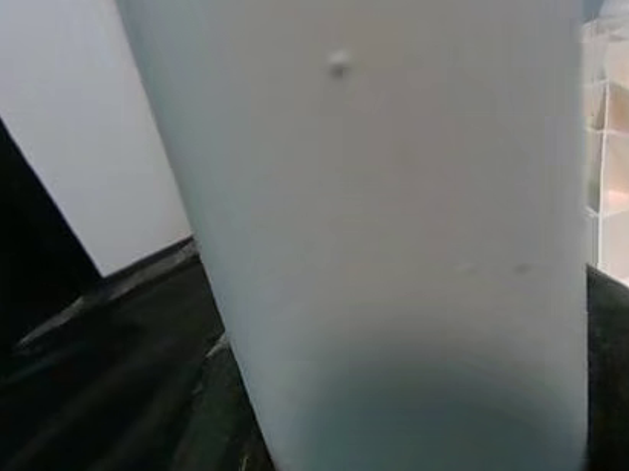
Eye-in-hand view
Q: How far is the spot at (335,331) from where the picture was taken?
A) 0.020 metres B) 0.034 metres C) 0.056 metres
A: C)
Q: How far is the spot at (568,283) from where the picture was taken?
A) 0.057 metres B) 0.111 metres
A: A)
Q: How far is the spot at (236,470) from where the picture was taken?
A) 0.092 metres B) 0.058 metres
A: B)
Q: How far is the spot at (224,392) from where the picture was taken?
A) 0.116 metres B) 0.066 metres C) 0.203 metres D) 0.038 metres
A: B)
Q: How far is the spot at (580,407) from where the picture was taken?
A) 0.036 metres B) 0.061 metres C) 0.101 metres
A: B)
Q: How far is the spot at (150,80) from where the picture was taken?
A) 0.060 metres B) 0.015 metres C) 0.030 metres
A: A)
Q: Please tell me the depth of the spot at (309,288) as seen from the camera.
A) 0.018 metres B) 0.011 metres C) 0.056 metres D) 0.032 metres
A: C)
